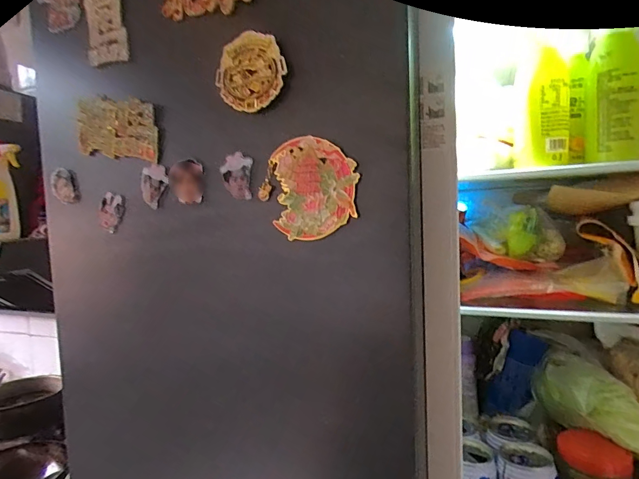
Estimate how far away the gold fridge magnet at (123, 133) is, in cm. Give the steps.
Opposite edges: (77, 129), (158, 129)
Actual span ≈ 7.9 cm
Span in pixels = 158 - 77 = 81 px
Focal length ≈ 390 px
Distance = focal length × actual span / span in pixels = 390 × 7.9 / 81 = 38.0 cm
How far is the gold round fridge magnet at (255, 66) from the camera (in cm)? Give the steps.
Opposite edges: (251, 30), (251, 113)
Actual span ≈ 6.6 cm
Span in pixels = 113 - 30 = 83 px
Distance = focal length × actual span / span in pixels = 390 × 6.6 / 83 = 31.0 cm
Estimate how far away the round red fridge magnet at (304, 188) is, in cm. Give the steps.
Opposite edges: (309, 135), (309, 241)
Actual span ≈ 8.1 cm
Span in pixels = 241 - 135 = 106 px
Distance = focal length × actual span / span in pixels = 390 × 8.1 / 106 = 29.8 cm
